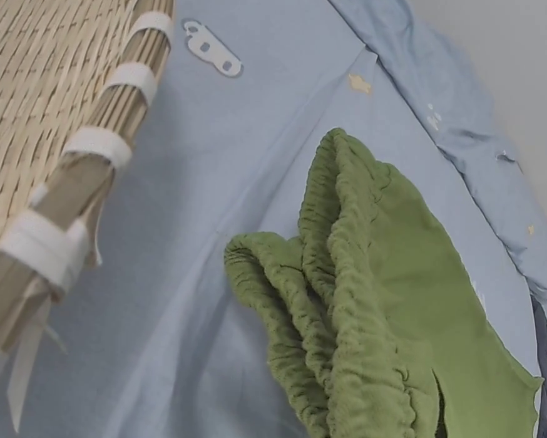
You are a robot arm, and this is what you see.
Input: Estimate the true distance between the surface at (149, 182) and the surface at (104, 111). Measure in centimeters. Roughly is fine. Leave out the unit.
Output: 8
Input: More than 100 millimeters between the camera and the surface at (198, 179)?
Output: yes
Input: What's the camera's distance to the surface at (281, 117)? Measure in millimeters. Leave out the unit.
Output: 237
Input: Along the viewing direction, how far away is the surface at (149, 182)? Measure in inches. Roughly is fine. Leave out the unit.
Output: 6
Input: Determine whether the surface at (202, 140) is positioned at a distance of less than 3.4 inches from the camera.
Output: no
